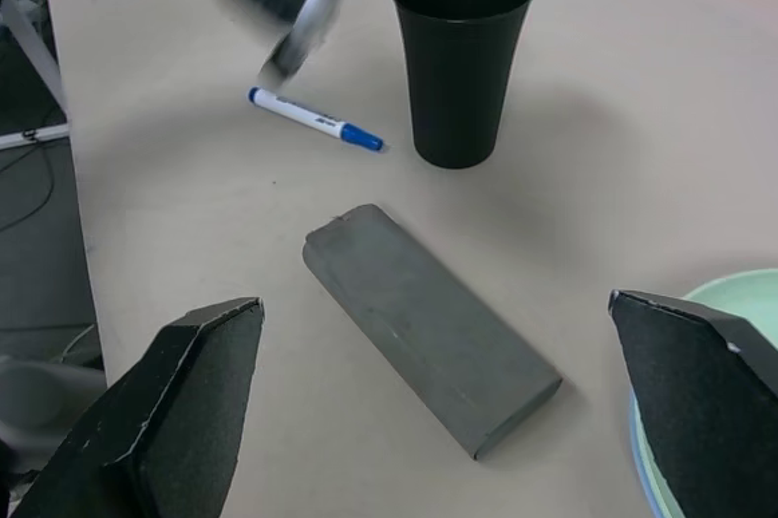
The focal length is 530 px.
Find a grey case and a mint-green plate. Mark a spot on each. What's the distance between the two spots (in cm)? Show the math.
Grey case: pixel (477, 374), depth ≈ 25.1 cm
Mint-green plate: pixel (774, 297), depth ≈ 27.3 cm
Gap across the image ≈ 16.3 cm
Depth gap = 27.3 − 25.1 = 2.2 cm
Distance = √(gap across the image² + depth gap²) = √(16.3² + 2.2²) = 16.4 cm
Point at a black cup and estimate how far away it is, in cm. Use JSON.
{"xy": [461, 3], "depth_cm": 34.3}
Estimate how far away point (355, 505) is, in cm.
24.2
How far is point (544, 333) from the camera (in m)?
0.29
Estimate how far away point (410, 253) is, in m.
0.30
